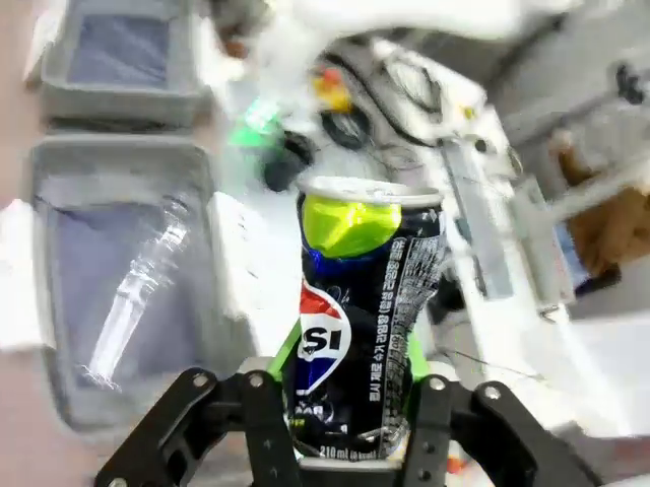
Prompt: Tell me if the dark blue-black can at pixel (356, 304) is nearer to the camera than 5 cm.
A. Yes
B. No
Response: B

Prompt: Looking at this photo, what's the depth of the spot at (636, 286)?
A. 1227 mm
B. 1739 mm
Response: A

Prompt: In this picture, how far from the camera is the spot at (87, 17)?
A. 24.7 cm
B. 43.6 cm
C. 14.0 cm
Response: B

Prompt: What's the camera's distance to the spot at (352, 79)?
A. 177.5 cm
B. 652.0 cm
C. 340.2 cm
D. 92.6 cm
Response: D

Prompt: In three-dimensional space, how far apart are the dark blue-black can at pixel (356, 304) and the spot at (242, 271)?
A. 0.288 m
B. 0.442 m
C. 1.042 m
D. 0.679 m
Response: A

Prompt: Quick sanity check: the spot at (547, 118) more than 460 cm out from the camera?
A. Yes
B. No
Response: B

